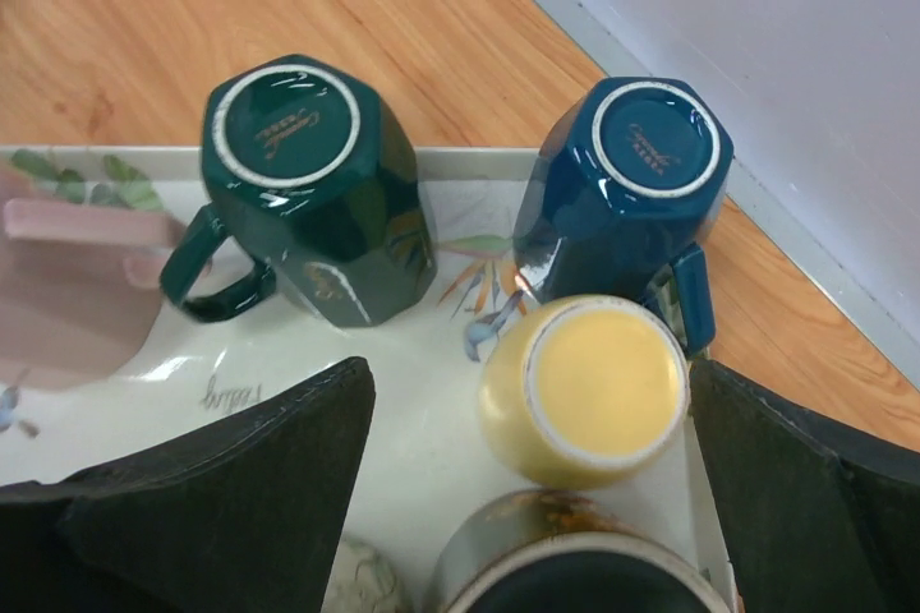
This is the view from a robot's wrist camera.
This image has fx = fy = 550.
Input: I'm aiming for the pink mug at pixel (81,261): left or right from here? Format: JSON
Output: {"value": "left"}
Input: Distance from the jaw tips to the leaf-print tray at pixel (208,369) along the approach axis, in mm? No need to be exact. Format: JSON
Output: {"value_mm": 62}
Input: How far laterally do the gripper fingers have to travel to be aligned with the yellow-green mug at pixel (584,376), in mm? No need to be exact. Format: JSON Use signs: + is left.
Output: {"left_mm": -22}
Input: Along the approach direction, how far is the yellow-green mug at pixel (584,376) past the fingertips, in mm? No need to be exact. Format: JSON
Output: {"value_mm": 14}
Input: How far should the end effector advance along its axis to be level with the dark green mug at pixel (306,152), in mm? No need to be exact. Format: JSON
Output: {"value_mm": 69}
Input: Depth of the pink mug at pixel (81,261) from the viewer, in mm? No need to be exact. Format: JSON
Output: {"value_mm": 223}
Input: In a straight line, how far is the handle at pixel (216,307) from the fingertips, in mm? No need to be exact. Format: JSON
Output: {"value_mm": 169}
